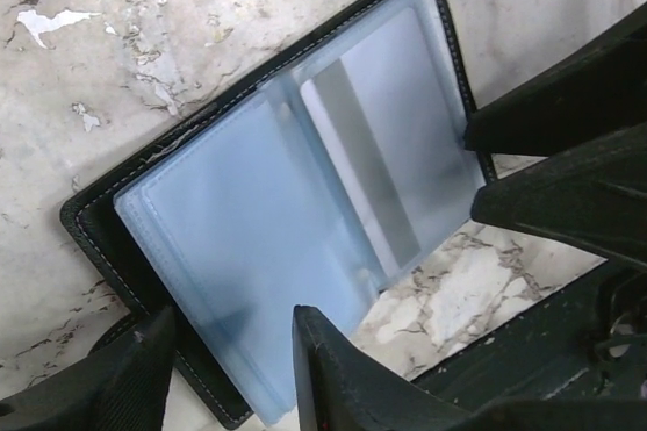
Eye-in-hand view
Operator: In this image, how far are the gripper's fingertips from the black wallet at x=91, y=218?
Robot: 5.0 cm from the fingertips.
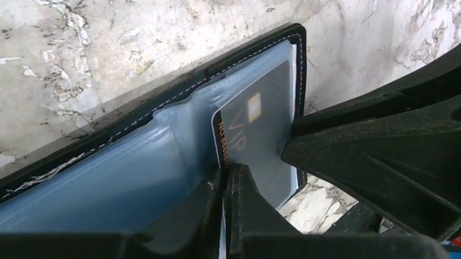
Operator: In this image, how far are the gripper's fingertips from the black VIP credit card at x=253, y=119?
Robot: 2.5 cm from the fingertips.
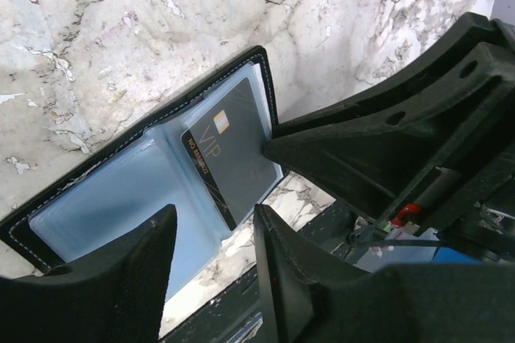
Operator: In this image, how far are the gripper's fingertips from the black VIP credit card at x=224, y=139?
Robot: 4.6 cm from the fingertips.
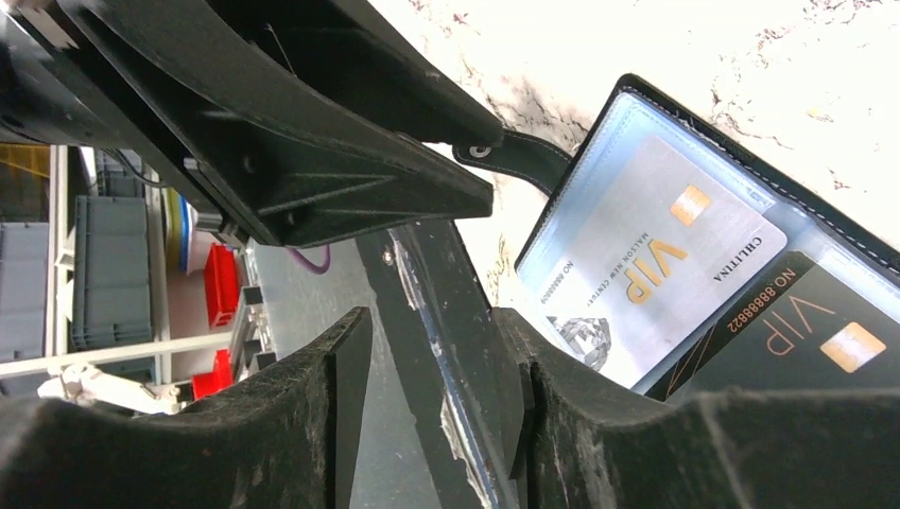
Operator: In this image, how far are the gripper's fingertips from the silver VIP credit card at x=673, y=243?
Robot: 8.3 cm from the fingertips.
